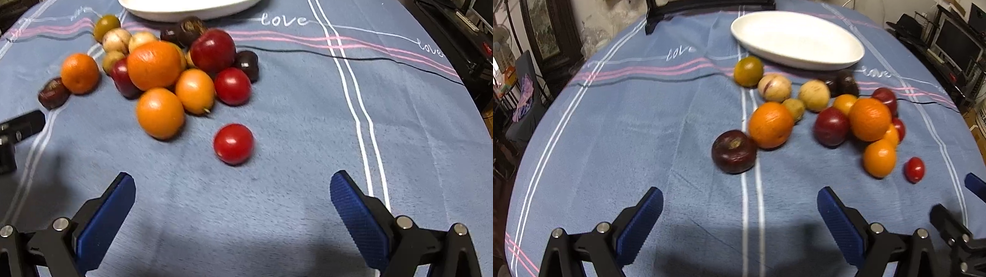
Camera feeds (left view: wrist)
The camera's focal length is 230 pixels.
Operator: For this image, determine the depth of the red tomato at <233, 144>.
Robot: 160 millimeters
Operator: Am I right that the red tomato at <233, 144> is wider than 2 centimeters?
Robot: Yep
